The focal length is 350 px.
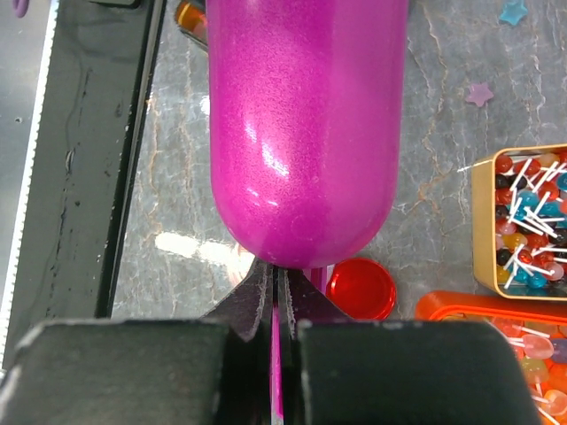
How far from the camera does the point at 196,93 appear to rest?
36.7 cm

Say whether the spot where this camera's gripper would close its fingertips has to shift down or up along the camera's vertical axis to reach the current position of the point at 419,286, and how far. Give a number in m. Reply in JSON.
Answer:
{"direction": "down", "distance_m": 0.047}

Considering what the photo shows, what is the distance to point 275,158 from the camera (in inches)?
3.40

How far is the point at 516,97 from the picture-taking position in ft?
0.994

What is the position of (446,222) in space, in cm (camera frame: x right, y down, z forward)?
(15.1, 0.9, 31.6)

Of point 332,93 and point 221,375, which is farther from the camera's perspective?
point 332,93

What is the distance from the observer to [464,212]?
12.30 inches

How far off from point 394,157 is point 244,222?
0.046m

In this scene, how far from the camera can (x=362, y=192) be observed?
0.090 meters

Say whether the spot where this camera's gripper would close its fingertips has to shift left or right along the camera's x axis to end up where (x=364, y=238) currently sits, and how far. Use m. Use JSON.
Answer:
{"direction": "right", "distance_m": 0.026}

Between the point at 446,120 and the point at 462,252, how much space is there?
12.1 cm

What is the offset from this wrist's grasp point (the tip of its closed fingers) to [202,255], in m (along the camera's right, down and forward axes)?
(-0.082, 0.024, 0.217)

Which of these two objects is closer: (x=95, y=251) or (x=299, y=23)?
(x=299, y=23)

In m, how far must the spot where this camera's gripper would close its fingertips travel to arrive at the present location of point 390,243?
0.206

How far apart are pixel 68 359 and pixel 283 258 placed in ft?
0.227

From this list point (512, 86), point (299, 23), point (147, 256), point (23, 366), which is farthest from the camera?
point (147, 256)

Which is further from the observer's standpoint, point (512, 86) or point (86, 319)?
point (86, 319)

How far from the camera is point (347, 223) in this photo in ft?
0.299

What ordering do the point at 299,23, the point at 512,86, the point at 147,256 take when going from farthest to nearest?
the point at 147,256
the point at 512,86
the point at 299,23

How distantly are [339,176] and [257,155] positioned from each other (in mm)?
21

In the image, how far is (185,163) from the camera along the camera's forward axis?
1.212 ft

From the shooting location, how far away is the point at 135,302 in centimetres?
38.3

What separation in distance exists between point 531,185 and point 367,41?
11.00 inches

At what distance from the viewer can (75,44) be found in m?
0.395

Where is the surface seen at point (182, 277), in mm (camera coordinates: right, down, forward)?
(-106, 69, 371)

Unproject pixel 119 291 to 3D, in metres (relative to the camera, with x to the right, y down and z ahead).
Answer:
(-0.183, 0.088, 0.388)

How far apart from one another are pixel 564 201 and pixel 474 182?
2.67 inches
